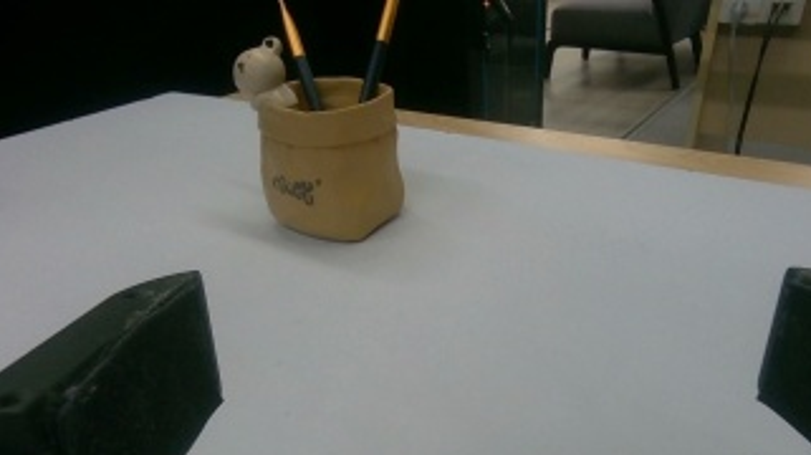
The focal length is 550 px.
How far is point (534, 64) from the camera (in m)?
2.061
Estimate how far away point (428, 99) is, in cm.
154.6
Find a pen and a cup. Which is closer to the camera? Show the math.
Pen: pixel (294, 44), depth ≈ 32.7 cm
Cup: pixel (329, 150), depth ≈ 29.0 cm
Compare the depths: 29.0 < 32.7
Closer to the camera: cup
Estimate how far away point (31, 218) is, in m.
0.380
